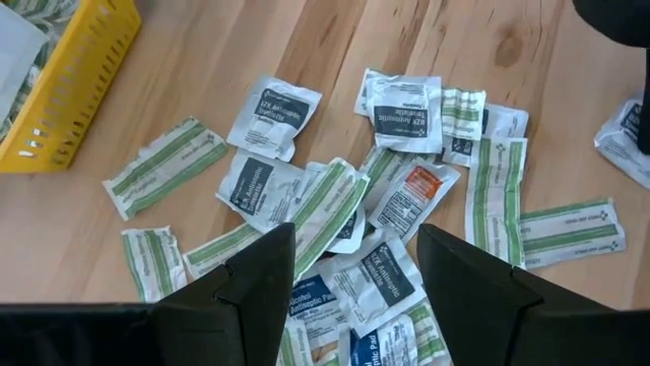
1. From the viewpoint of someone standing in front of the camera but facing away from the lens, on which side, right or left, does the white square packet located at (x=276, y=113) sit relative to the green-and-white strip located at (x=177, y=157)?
right
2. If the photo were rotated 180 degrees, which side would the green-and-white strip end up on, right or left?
right
